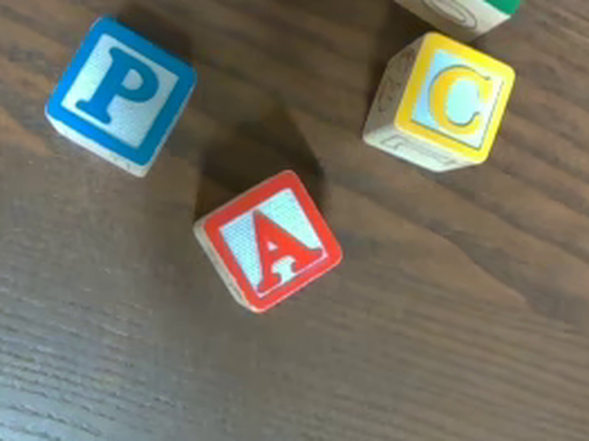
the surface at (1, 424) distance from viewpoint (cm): 20.9
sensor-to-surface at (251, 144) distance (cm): 22.7
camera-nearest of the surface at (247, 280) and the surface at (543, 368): surface at (247, 280)
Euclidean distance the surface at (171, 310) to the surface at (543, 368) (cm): 12.6
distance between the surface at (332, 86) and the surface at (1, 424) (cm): 14.4
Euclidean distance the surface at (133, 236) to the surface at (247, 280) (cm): 4.5
